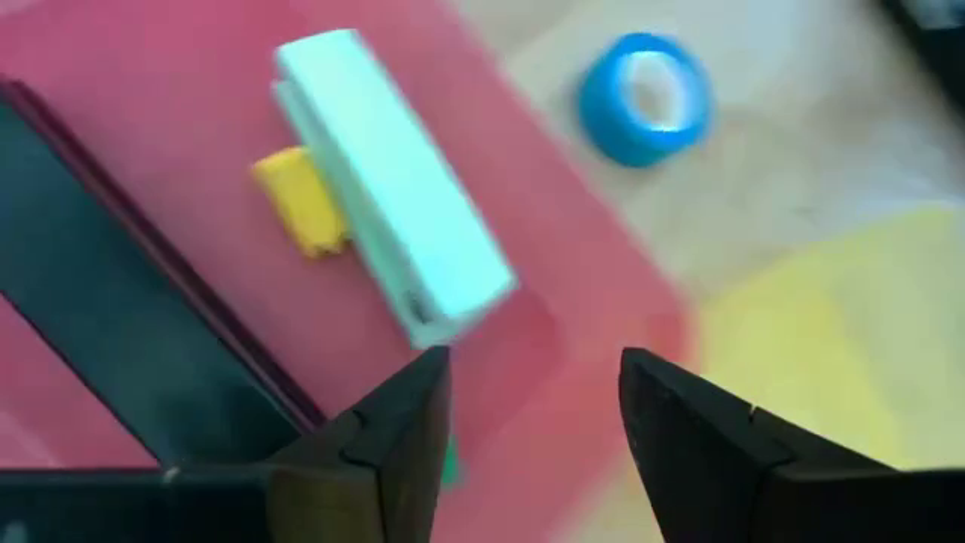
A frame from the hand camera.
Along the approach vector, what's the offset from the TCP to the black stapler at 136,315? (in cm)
1.6cm.
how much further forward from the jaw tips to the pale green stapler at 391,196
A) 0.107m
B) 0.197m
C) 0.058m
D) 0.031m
C) 0.058m
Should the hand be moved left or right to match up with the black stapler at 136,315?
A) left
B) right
A) left
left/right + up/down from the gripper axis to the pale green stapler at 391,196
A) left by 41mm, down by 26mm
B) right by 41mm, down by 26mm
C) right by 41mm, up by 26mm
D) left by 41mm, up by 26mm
D) left by 41mm, up by 26mm
